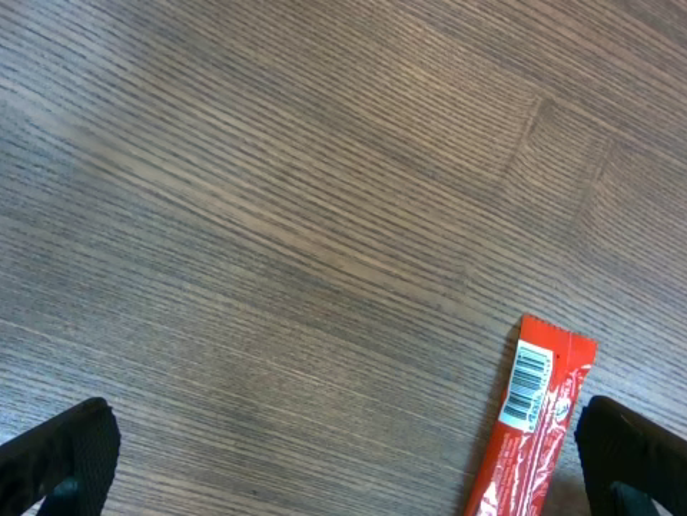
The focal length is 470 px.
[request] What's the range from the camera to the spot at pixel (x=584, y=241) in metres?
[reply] roughly 0.186 meters
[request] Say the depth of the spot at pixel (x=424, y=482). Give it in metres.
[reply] roughly 0.179 meters
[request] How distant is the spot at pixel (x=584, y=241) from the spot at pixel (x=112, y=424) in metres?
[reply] roughly 0.176 meters
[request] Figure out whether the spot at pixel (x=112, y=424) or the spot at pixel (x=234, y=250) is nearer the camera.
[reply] the spot at pixel (x=112, y=424)
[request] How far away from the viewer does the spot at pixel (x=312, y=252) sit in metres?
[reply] roughly 0.167 meters
